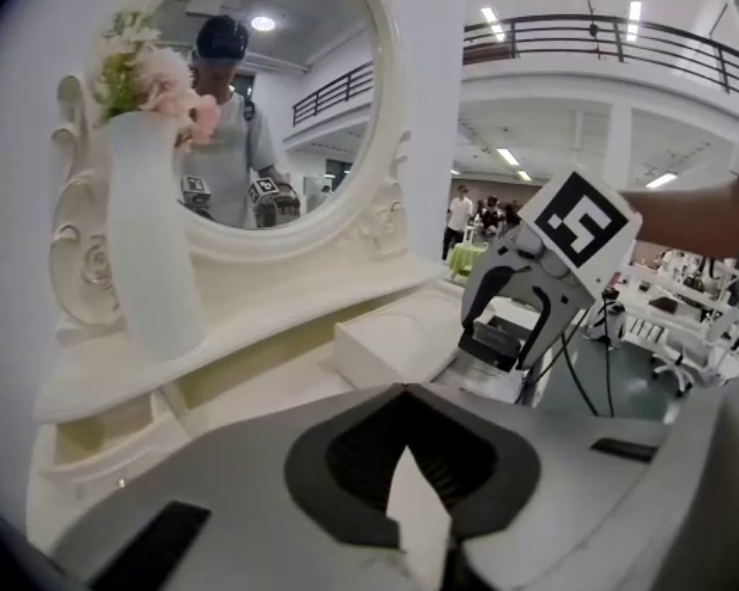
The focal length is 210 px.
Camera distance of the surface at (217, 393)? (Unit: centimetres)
Looks like 25.4 centimetres.
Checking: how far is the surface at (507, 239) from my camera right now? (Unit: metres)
The camera is 0.178 metres from the surface at (507, 239).
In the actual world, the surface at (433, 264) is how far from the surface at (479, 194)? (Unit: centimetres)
Somewhere around 441.3 centimetres.
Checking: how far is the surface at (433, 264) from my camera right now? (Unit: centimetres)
Roughly 52.3 centimetres.
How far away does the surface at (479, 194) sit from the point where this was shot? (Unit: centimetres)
Approximately 379.5 centimetres.
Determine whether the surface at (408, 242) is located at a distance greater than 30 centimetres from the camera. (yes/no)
Yes
